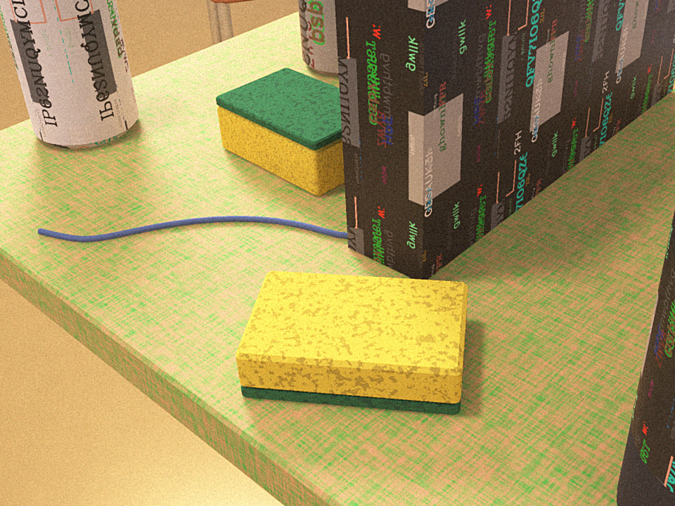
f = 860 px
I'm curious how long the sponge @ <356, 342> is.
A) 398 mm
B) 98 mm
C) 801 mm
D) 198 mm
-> B
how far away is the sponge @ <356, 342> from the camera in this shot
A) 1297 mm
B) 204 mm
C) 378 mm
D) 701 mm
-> C
